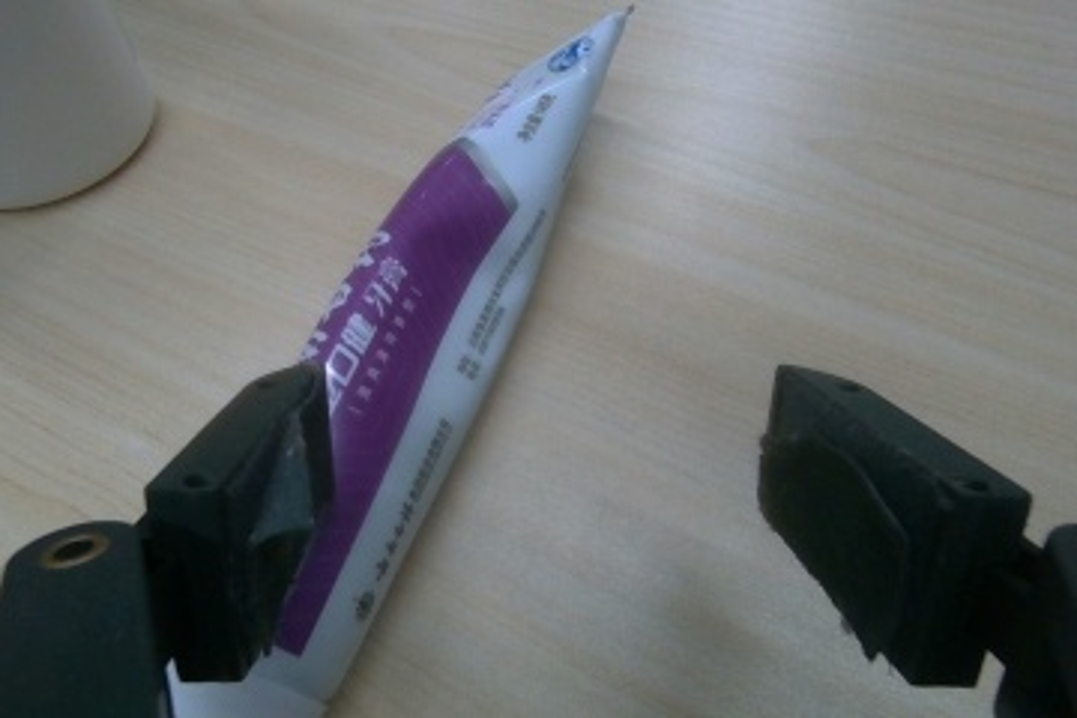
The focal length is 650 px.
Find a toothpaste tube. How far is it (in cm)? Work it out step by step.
Pixel: (414, 330)
Opposite edges: (322, 319), (484, 396)
Span in the image = sqrt((484 - 322)^2 + (396 - 319)^2) = 179 px
Physical span ≈ 3.5 cm
Depth = focal length * physical span / span in the image = 650 * 3.5 / 179 = 12.7 cm
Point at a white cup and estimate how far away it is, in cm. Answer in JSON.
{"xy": [4, 103], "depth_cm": 16.1}
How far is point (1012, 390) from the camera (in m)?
0.141
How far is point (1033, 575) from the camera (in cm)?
6.2
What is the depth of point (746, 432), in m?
0.139
